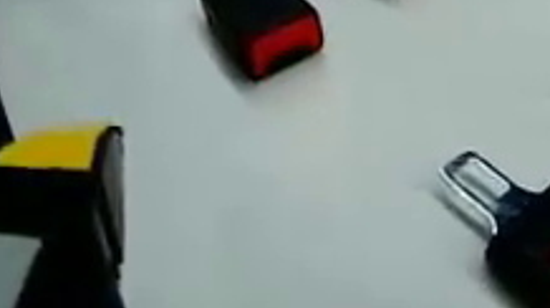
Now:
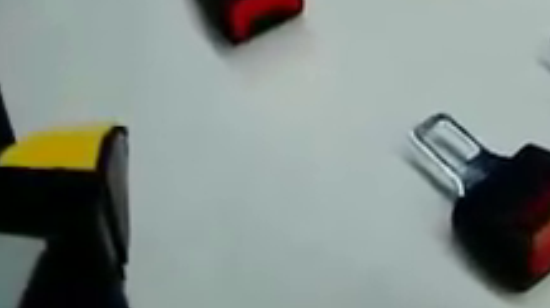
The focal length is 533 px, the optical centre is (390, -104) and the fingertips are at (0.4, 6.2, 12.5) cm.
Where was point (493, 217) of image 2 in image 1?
[525, 252]
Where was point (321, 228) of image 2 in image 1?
[352, 266]
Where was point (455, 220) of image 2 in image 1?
[488, 256]
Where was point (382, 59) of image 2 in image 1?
[404, 96]
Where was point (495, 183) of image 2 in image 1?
[527, 218]
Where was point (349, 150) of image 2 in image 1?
[374, 187]
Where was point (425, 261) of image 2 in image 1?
[455, 294]
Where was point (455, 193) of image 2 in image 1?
[488, 229]
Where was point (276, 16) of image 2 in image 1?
[296, 53]
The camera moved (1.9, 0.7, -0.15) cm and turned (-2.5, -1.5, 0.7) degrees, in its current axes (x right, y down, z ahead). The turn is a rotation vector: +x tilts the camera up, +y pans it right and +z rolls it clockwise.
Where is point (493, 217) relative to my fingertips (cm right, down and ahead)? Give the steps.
Same point in image 1: (525, 252)
Lens distortion: too large to triangulate
Depth by eye ≈ 16.4 cm
Right of the camera ≈ 3.7 cm
Down from the camera ≈ 11.5 cm
Offset = (right, down, depth) - fingertips = (3.7, 11.5, 16.4) - (0.4, 6.2, 12.5) = (3.3, 5.3, 3.9) cm
Would the fingertips close on that exact spot? no
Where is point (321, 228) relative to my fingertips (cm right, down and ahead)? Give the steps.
Same point in image 1: (352, 266)
Lens distortion: too large to triangulate
Depth by eye ≈ 18.3 cm
Right of the camera ≈ -2.8 cm
Down from the camera ≈ 13.3 cm
Offset = (right, down, depth) - fingertips = (-2.8, 13.3, 18.3) - (0.4, 6.2, 12.5) = (-3.2, 7.1, 5.8) cm
Would the fingertips close on that exact spot? no
